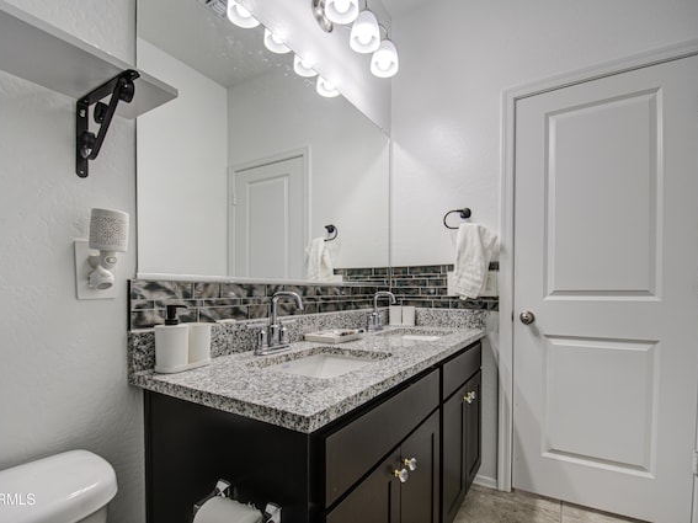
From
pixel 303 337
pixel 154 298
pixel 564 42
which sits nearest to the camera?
pixel 154 298

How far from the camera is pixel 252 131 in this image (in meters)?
1.40

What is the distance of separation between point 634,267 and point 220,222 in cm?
175

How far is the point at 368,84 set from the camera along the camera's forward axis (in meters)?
2.09

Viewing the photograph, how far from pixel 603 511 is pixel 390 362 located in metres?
1.45

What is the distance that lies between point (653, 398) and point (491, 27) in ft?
6.42

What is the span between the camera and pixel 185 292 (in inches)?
42.8

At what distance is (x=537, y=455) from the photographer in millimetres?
1818

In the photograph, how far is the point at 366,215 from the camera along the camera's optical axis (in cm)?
207

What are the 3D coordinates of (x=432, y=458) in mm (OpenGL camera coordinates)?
(283, -669, -1256)

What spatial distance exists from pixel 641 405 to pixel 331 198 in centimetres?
167

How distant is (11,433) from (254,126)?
1150mm

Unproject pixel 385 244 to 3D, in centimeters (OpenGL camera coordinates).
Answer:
(22, 10, -222)

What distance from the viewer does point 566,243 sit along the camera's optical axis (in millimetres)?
1774

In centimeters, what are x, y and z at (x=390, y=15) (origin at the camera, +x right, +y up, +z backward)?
(25, 151, -226)

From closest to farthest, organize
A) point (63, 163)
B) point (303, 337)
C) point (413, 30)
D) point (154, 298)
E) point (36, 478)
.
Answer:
point (36, 478), point (63, 163), point (154, 298), point (303, 337), point (413, 30)

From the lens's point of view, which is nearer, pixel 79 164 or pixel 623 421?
pixel 79 164

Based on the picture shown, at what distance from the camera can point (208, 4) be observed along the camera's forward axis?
3.94ft

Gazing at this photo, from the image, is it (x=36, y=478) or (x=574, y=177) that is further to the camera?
(x=574, y=177)

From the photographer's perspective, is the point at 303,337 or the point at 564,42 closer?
the point at 303,337

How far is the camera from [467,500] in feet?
5.90

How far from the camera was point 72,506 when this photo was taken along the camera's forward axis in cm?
64

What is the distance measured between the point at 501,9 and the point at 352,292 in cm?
169
